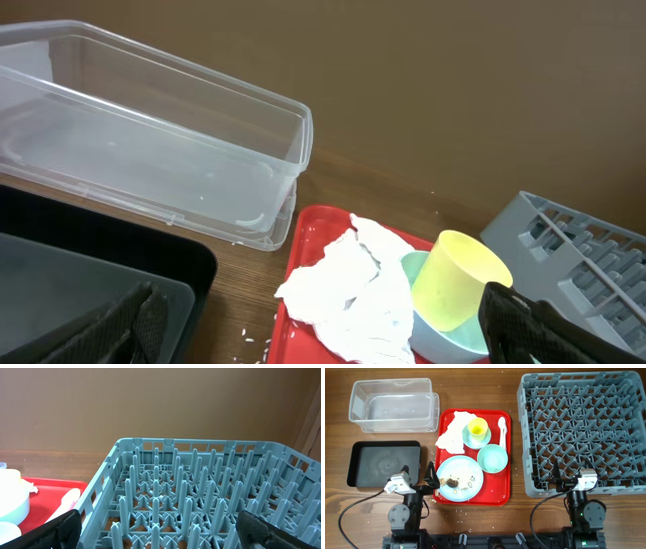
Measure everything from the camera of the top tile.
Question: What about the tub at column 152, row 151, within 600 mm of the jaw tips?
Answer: Yes

